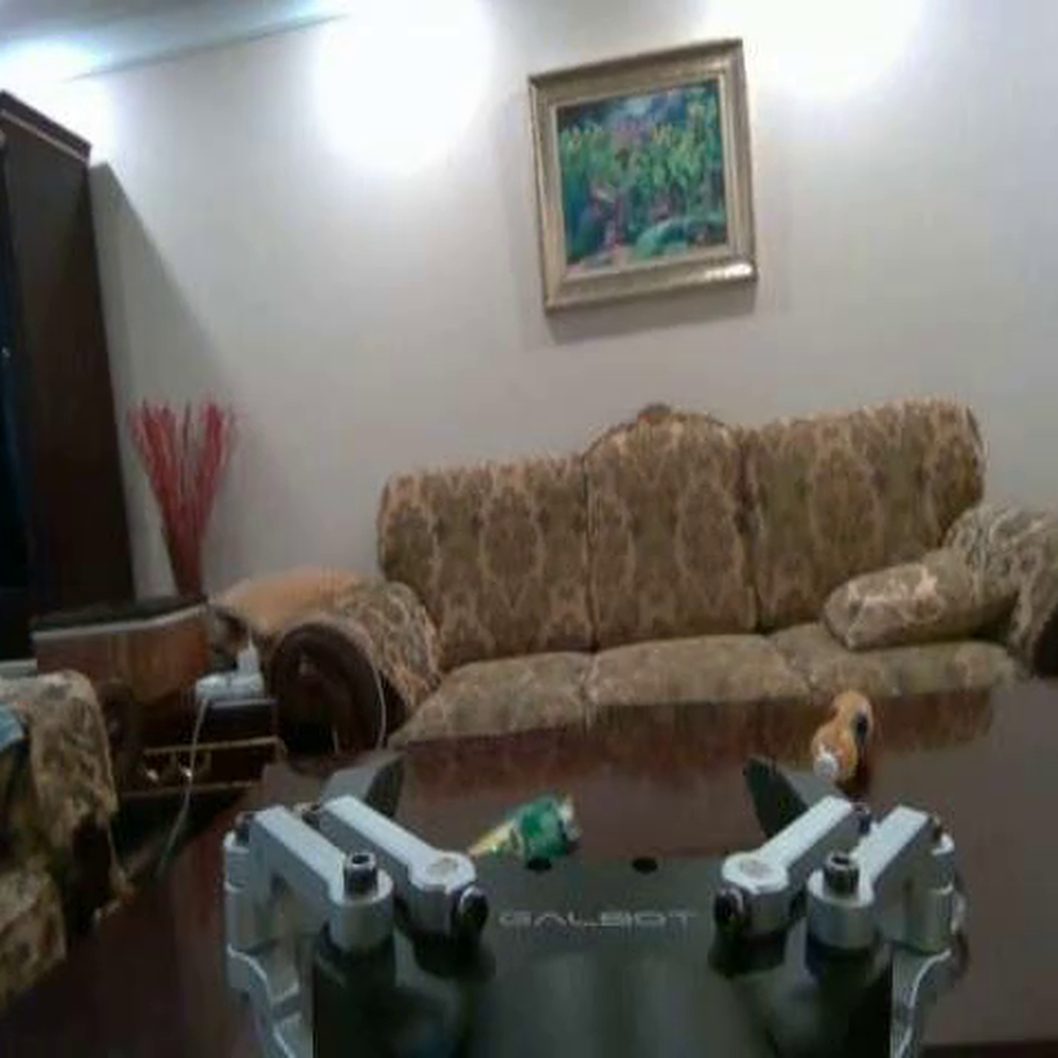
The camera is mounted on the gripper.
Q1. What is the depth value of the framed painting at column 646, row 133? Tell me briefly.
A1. 2.65m, roughly.

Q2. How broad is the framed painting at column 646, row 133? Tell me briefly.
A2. 0.78m wide.

